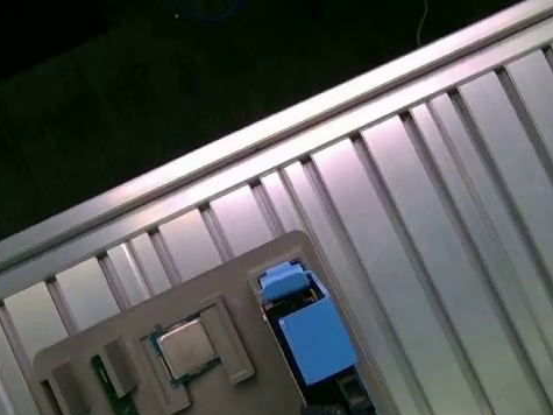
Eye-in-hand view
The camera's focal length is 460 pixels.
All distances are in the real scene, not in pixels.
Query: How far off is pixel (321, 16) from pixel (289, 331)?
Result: 114.1 cm.
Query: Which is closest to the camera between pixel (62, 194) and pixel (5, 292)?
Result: Pixel (5, 292).
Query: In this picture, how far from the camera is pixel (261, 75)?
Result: 115.2 cm.
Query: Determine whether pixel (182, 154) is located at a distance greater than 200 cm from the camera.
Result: Nope.
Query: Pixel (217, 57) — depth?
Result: 115.7 cm.
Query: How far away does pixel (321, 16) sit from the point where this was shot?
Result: 117.1 cm.
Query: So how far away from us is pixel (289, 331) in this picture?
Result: 16.2 cm.
